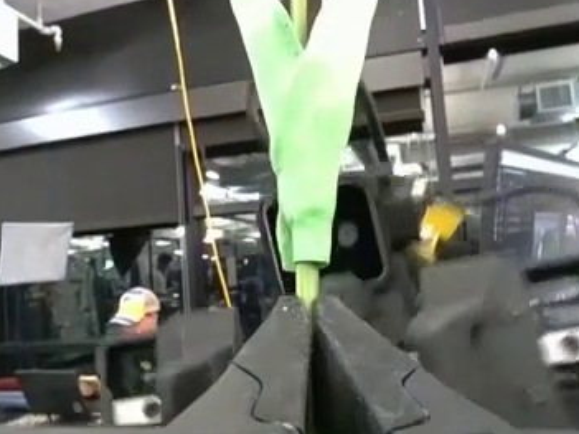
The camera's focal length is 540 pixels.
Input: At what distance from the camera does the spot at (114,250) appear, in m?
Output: 3.489 m
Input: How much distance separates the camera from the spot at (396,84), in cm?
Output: 305.5 cm
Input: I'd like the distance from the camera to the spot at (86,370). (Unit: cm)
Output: 227.7 cm
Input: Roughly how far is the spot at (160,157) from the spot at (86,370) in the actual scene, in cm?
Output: 153.5 cm
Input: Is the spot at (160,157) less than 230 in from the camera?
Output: Yep
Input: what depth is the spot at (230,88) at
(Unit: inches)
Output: 128.6 in
